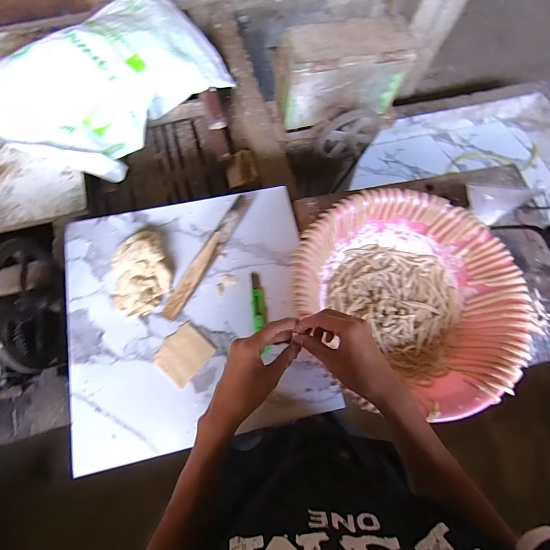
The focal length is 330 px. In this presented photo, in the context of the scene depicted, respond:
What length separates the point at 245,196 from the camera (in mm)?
733

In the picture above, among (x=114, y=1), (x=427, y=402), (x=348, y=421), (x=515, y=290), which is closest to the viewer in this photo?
(x=427, y=402)

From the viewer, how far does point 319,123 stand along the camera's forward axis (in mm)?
1040

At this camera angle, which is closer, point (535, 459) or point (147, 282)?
point (147, 282)

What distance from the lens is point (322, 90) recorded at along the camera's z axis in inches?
36.14

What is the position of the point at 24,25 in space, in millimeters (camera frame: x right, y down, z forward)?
(-917, -910, 1167)

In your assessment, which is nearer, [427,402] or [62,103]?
[427,402]

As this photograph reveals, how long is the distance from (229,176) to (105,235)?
597mm

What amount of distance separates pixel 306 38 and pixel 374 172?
1.154 meters

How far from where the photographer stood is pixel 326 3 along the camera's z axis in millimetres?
1439

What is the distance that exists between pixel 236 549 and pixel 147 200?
109.5 centimetres

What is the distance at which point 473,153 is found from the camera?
1.944 m

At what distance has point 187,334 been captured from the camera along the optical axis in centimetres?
64.9

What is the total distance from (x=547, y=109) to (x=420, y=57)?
0.848m

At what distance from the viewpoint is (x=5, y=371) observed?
0.593m

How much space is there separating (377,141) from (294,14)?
755mm

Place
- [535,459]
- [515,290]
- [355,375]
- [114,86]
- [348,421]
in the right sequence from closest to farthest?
[355,375]
[515,290]
[348,421]
[114,86]
[535,459]

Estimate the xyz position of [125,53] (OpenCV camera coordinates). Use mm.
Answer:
(-424, -626, 907)

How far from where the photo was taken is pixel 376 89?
97.8 cm

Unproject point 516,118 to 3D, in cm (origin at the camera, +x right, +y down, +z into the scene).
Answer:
(149.2, -96.8, 200.7)

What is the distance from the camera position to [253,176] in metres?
1.201

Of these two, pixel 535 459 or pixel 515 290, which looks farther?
pixel 535 459

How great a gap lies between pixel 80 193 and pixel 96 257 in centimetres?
39.7
